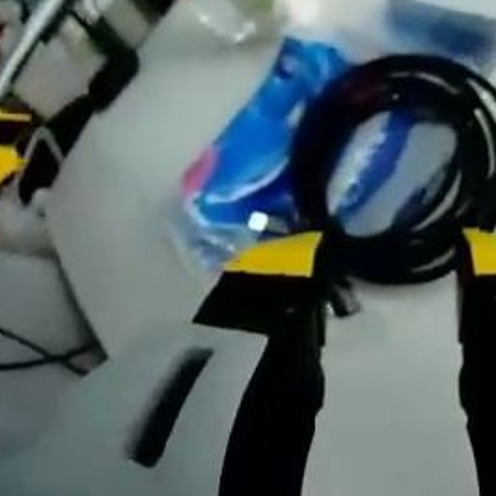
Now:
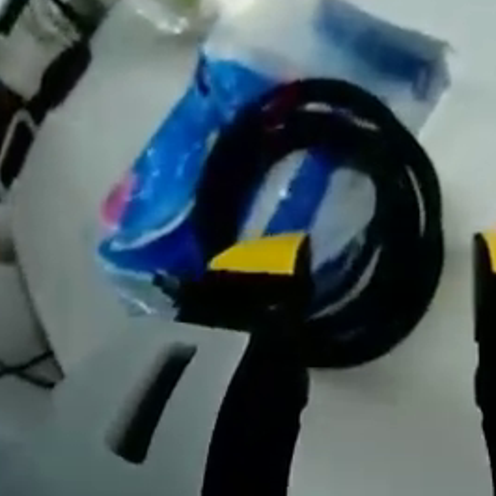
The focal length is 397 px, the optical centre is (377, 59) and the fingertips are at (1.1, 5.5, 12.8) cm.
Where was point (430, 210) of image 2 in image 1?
out of view
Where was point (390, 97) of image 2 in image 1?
[466, 64]
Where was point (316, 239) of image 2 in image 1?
[397, 183]
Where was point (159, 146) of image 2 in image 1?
[244, 121]
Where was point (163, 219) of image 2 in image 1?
[257, 174]
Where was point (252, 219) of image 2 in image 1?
[341, 171]
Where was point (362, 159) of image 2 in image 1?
[444, 112]
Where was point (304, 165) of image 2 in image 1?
[389, 122]
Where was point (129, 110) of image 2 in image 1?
[196, 102]
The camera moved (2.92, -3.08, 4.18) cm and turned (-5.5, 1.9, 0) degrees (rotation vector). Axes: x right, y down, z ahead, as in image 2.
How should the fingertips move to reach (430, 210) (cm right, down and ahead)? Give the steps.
Same point in image 1: out of view, so can't triangulate
Depth ≈ 11.9 cm
Right of the camera ≈ 1.7 cm
Down from the camera ≈ 4.8 cm
From the fingertips = (right, down, depth) − fingertips = (1.7, 4.8, 11.9) − (1.1, 5.5, 12.8) = (0.6, -0.7, -0.9) cm
Is that point where the fingertips would close? yes
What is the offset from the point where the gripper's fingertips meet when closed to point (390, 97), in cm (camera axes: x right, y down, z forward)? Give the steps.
Same point in image 1: (466, 64)
Lens distortion: small
Corrected for the turn = (466, 64) rotated by (5.5, -1.9, 0) degrees = (453, 26)
Parallax in y = 26 − 97 = -71 px
Pixels from centre = 26 − 59 = -33 px
Depth = (focal length × move down − pixels from centre × move ahead) / parallax = (397 × (-3.08) − (-33) × 4.18) / (-71) = (-1222.76 − (-137.94)) / (-71) = -1084.82 / (-71) = 15.3 cm
Right of the camera = (x − centre x) × depth / focal length = (390 − 377) × 15.3 / 397 = 0.5 cm
Down from the camera = (y − centre y) × depth / focal length = (97 − 59) × 15.3 / 397 = 1.5 cm
From the fingertips = (right, down, depth) − fingertips = (0.5, 1.5, 15.3) − (1.1, 5.5, 12.8) = (-0.6, -4.0, 2.5) cm
Is that point where the fingertips would close? no
